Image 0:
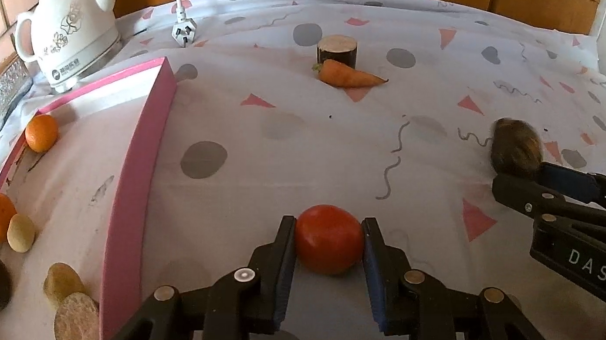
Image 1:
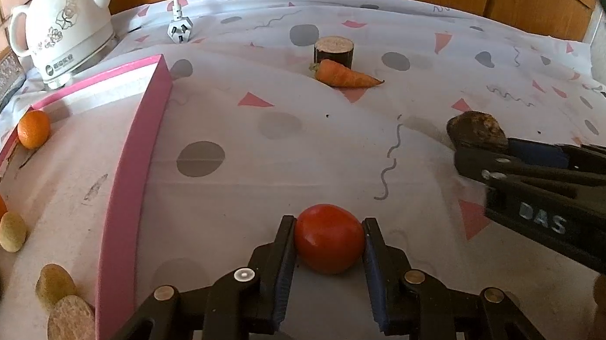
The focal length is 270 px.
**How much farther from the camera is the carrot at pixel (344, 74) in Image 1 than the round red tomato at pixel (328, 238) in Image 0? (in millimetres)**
113 millimeters

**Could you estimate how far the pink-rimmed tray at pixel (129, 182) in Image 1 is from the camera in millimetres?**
108 millimeters

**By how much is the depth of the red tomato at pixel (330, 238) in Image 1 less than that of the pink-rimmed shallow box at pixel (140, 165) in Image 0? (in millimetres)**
22 millimeters

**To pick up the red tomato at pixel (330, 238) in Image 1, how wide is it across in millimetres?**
28 millimeters

